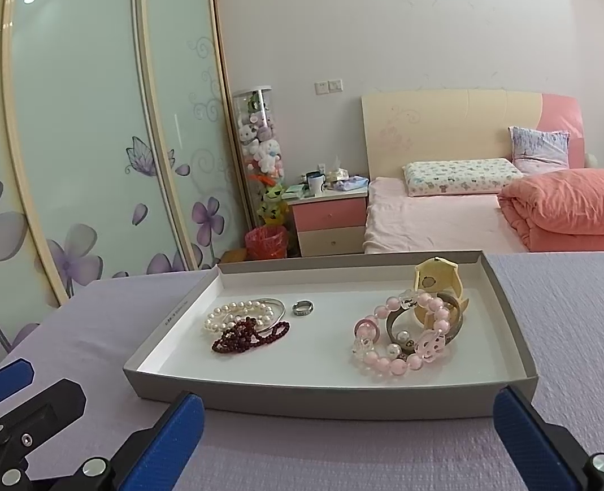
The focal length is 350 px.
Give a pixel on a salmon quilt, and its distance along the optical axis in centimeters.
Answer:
(593, 204), 83.8 centimeters

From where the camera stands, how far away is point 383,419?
0.679 feet

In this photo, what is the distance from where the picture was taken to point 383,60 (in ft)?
6.44

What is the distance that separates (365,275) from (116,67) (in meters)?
1.51

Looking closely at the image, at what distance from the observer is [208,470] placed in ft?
0.64

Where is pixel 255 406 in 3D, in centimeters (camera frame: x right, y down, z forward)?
(-3.6, 11.4, 23.1)

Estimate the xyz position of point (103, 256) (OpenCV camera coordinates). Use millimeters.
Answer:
(-778, 17, 1206)

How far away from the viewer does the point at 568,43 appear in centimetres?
155.2

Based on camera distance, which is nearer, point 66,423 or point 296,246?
point 66,423

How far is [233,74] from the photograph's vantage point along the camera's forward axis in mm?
2189

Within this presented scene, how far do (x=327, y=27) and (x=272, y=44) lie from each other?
0.38 meters

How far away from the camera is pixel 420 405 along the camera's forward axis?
0.636 feet

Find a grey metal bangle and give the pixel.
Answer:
(455, 320)

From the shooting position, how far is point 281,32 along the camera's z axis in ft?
6.63

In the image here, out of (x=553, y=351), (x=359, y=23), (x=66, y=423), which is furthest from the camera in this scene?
(x=359, y=23)

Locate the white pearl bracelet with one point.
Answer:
[238,314]

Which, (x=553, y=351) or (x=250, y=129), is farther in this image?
(x=250, y=129)

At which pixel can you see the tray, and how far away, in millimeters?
(327, 404), 212 millimeters

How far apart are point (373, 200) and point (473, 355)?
64.02 inches

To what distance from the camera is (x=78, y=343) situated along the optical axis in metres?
0.40

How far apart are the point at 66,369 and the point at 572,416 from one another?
51.3cm
